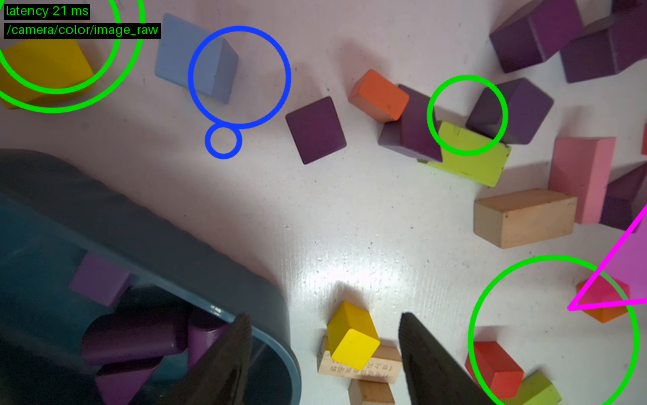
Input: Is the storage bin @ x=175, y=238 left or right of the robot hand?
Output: Pretty sure it's left.
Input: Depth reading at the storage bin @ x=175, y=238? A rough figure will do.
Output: 15 centimeters.
